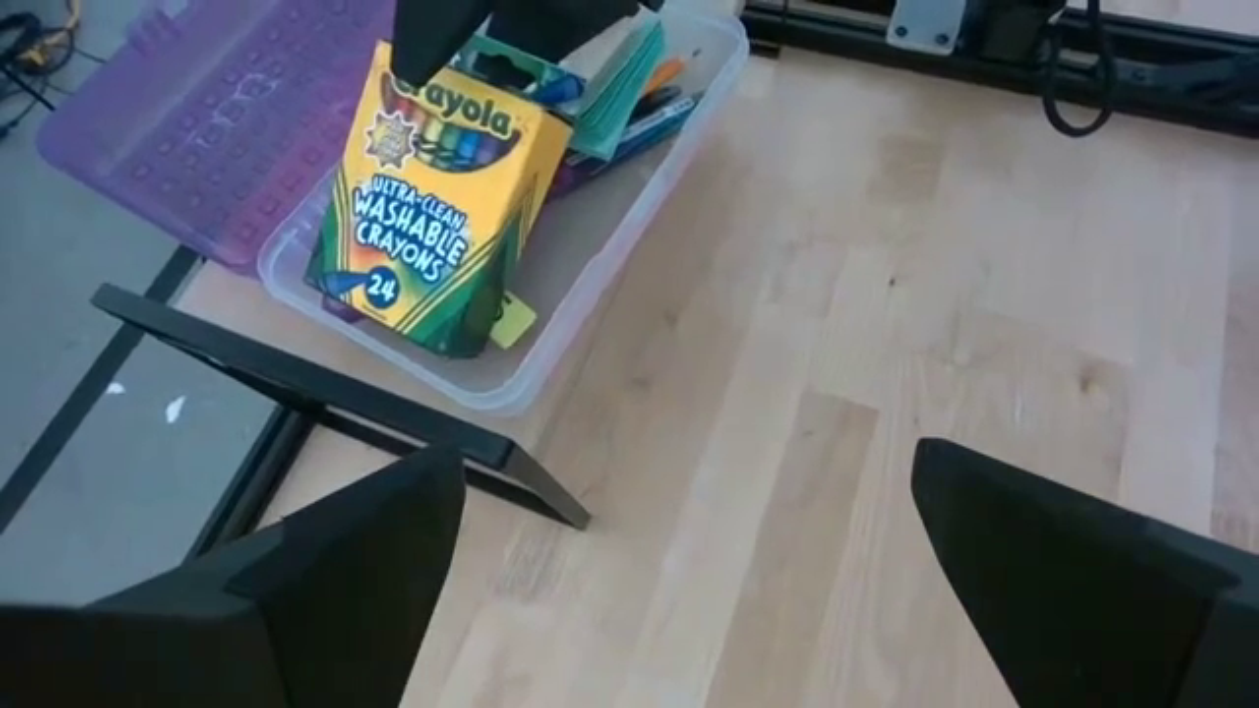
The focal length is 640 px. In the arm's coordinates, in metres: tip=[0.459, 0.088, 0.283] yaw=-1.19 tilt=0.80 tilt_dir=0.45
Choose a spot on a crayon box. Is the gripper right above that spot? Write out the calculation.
Crayon box: at (437, 193)
Spot straight below the gripper: (692, 606)
Offset right in the picture ≈ -0.093 m
Offset up in the picture ≈ 0.134 m
Picture right, in the arm's axes = (cos(yaw), sin(yaw)) = (cos(-1.19), sin(-1.19)) = (0.372, -0.928)
Picture up, in the arm's axes = (-sin(yaw), cos(yaw)) = (0.928, 0.372)
Move = offset right · picture right + offset up · picture up = -0.093 · (0.372, -0.928) + 0.134 · (0.928, 0.372) = (0.090, 0.136) m
New position = tip + move = (0.459, 0.088) + (0.090, 0.136) = (0.549, 0.224) m
Distance to move = √(0.090² + 0.136²) = 0.163 m
Lined up (within 0.02 m)? 0.163 ≥ 0.02, so no
